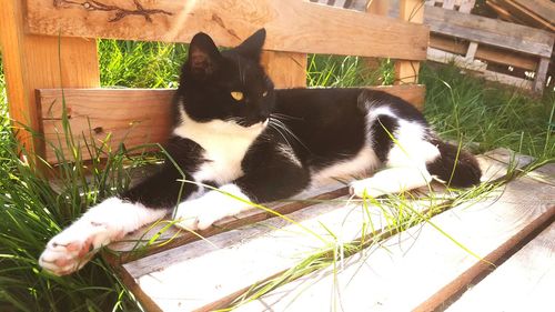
Need depth of the black and white cat seen at (265, 149) from the camera. (in centimetres)
91.6

Which is closest to the camera between the surface at (351, 147) and the surface at (66, 202)?
surface at (66, 202)

Estimate depth: the surface at (217, 258). (in centimetres)
68.8

What is the distance between the surface at (351, 147) and the black and white cat seen at (265, 149), measured point to point (centimetres)?
18.1

